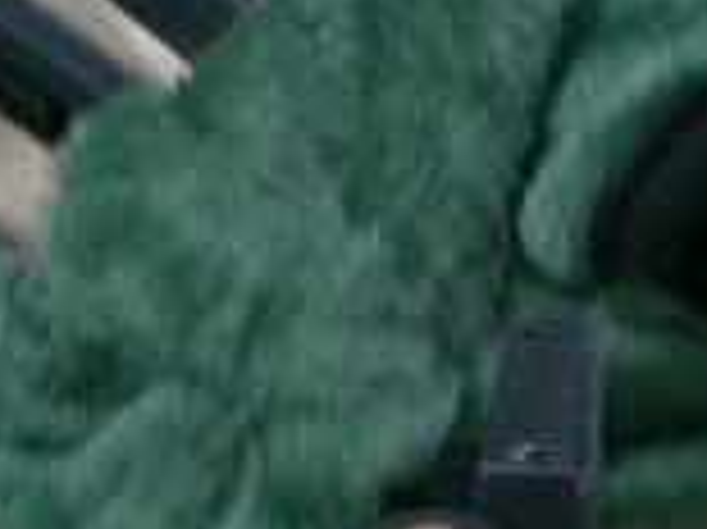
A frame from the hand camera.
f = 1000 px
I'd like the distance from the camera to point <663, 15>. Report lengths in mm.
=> Somewhere near 135 millimeters.
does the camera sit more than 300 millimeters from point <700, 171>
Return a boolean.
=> False
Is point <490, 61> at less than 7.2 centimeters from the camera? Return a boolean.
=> False
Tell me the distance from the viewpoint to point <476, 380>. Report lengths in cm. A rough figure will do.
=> About 16 centimeters from the camera.
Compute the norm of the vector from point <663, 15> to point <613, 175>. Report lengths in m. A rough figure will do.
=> Straight line: 0.02 meters.
